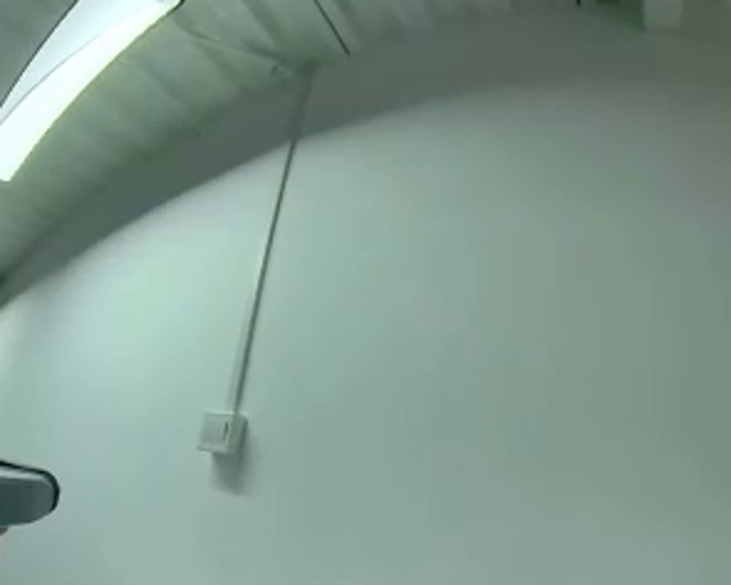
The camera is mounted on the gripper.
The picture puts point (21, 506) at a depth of 12 cm.
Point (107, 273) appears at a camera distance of 134 cm.
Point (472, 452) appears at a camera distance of 54 cm.
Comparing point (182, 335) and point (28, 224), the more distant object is point (28, 224).
